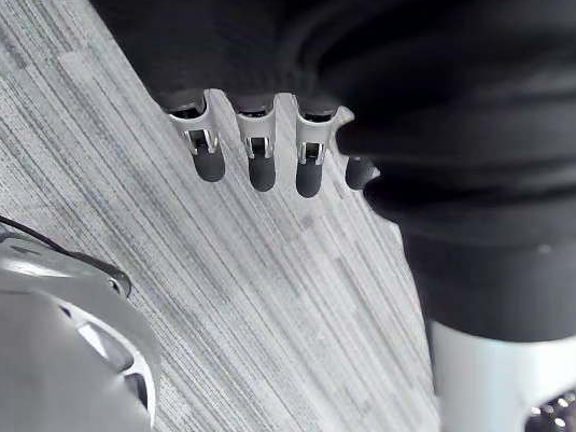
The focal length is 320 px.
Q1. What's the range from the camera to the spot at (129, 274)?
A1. About 21.9 inches.

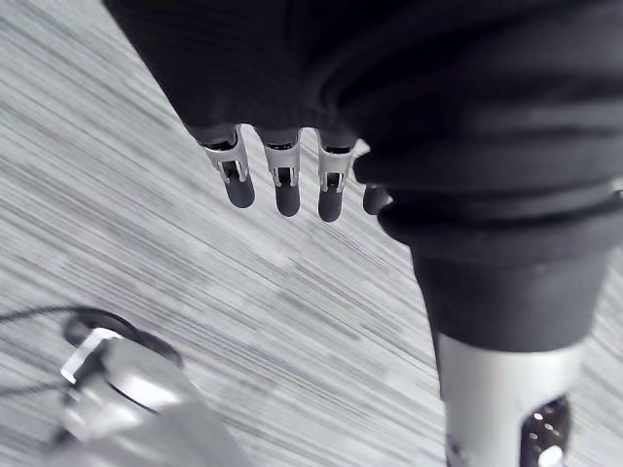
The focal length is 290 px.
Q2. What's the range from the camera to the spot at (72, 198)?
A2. About 19.4 inches.

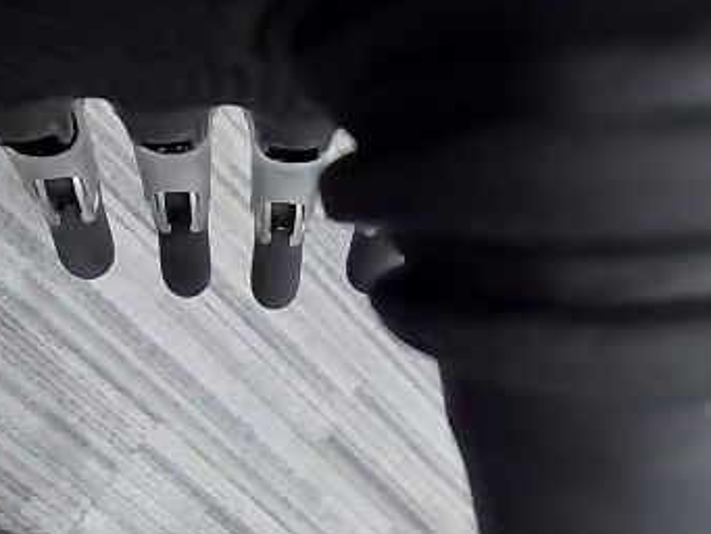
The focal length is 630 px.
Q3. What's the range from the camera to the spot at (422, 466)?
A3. About 31.2 inches.

